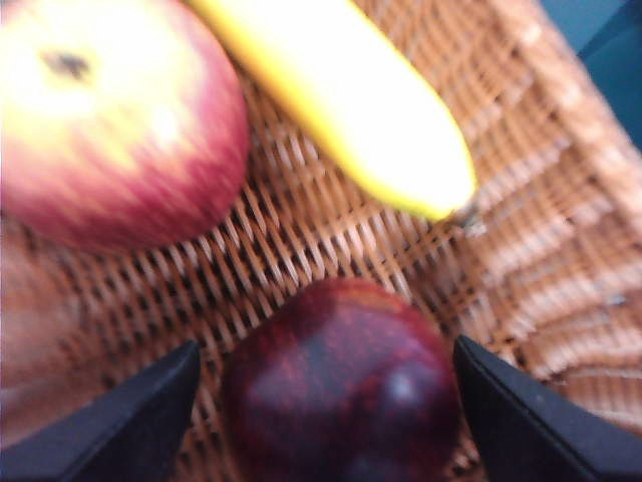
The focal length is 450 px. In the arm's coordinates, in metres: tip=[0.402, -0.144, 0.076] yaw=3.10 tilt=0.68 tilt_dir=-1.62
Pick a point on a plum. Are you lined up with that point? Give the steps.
Plum: pixel (340, 386)
Spot straight below the gripper: (332, 351)
Offset right in the image ≈ 0.002 m
Offset up in the image ≈ -0.009 m
Image right, in the arm's axes = (cos(yaw), sin(yaw)) = (cos(3.10), sin(3.10)) = (-0.999, 0.042)
Image up, in the arm's axes = (-sin(yaw), cos(yaw)) = (-0.042, -0.999)
Move = offset right · image right + offset up · image up = 0.002 · (-0.999, 0.042) + (-0.009) · (-0.042, -0.999) = (-0.002, 0.009) m
New position = tip + move = (0.402, -0.144) + (-0.002, 0.009) = (0.400, -0.135) m
Length of the move = √((-0.002)² + 0.009²) = 0.009 m
Lined up (within 0.02 m)? 0.009 < 0.02, so yes
